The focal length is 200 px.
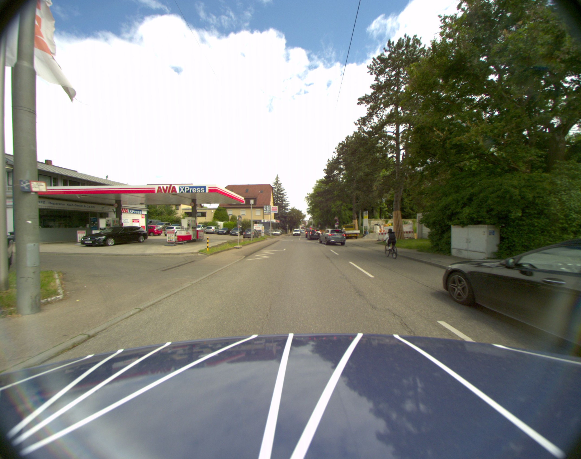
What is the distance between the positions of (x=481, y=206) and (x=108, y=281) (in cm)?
1425

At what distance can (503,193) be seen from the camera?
7.71 m

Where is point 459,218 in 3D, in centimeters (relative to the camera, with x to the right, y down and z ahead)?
(806, -65, 978)

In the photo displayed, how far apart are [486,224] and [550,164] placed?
460 cm

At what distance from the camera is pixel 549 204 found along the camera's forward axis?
682cm

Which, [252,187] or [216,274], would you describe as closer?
[216,274]

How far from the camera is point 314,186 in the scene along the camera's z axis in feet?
201

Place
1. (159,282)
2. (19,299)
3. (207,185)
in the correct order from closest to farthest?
1. (19,299)
2. (159,282)
3. (207,185)

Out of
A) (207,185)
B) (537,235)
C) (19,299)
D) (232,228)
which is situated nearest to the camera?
(19,299)

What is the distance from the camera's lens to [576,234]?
6.65m

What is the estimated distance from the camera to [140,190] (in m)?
15.1

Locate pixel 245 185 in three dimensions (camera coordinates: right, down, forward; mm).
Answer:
(-12620, -12562, 56013)

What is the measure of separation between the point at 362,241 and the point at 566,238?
19.4 m

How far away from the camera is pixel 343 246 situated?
18.9m

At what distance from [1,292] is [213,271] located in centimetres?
513

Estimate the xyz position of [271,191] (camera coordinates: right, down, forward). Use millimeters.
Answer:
(-5469, -10522, 54105)

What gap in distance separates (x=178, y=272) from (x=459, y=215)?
13.1 metres

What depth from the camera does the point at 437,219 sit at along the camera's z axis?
11115 mm

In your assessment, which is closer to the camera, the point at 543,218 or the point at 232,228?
the point at 543,218

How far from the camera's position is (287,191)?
6957 cm

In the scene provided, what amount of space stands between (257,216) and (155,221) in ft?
70.4

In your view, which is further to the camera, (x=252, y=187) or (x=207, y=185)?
(x=252, y=187)

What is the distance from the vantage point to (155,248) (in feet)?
48.1
